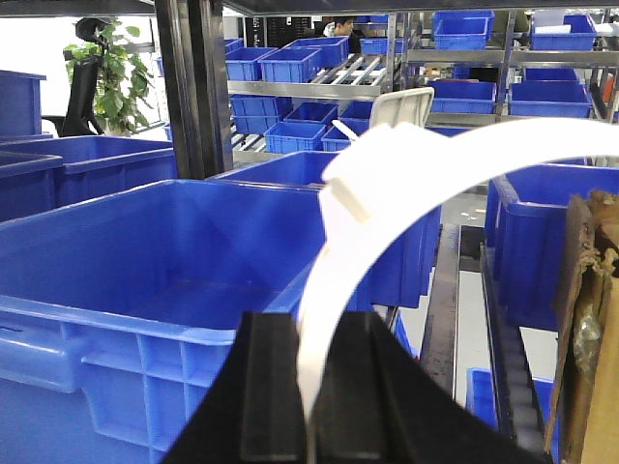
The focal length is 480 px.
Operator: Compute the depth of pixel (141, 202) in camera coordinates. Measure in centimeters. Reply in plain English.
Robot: The depth of pixel (141, 202) is 62.7 cm.
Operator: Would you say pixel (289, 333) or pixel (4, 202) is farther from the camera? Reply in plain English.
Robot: From the camera's viewpoint, the farther of pixel (289, 333) and pixel (4, 202) is pixel (4, 202).
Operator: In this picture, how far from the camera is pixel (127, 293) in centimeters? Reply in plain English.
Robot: Pixel (127, 293) is at a depth of 61.3 cm.
